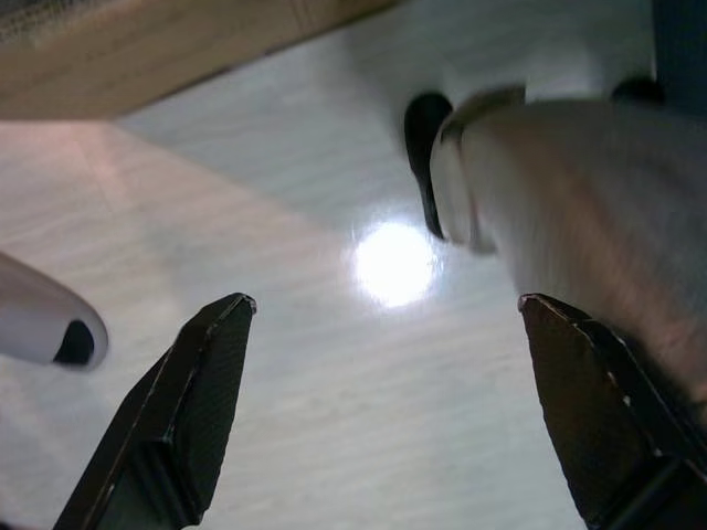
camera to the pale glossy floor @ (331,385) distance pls From where the picture was taken, the pale glossy floor @ (331,385) is about 697 mm away.
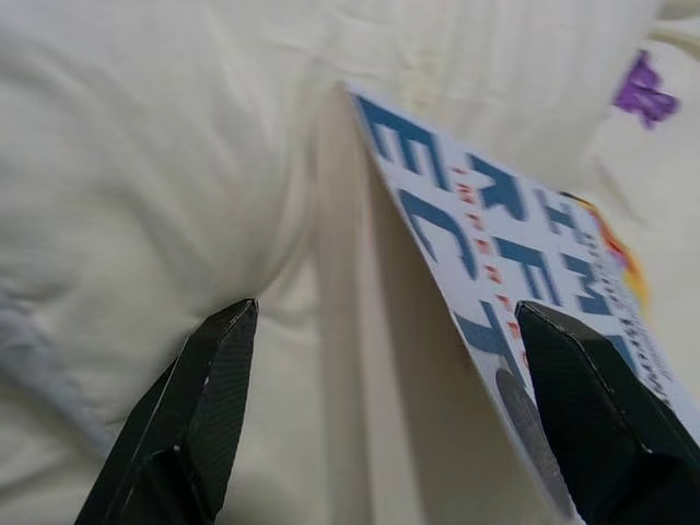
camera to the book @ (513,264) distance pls From where the picture was taken, the book @ (513,264) is about 160 mm away.
